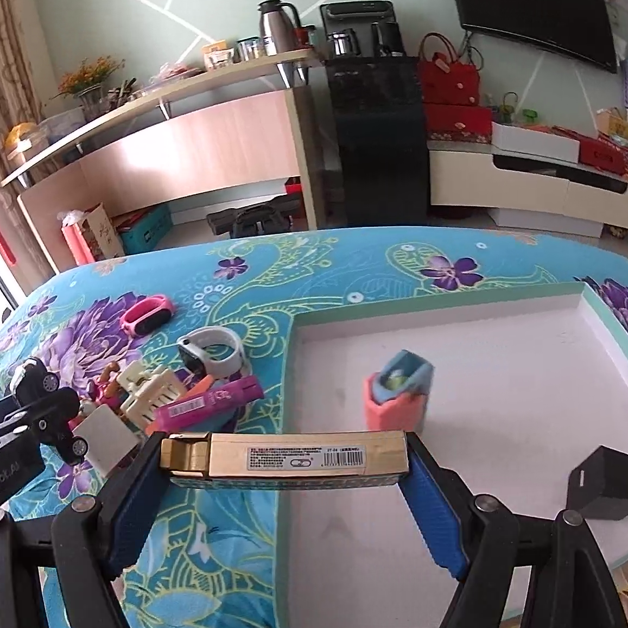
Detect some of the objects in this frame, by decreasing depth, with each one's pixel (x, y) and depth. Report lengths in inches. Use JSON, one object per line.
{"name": "pink wristband", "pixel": [149, 314], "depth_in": 13.0}
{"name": "white watch", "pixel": [191, 347], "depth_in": 10.4}
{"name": "beige plastic toy", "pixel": [147, 391], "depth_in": 9.1}
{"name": "pink and blue toy", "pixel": [395, 397], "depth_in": 5.7}

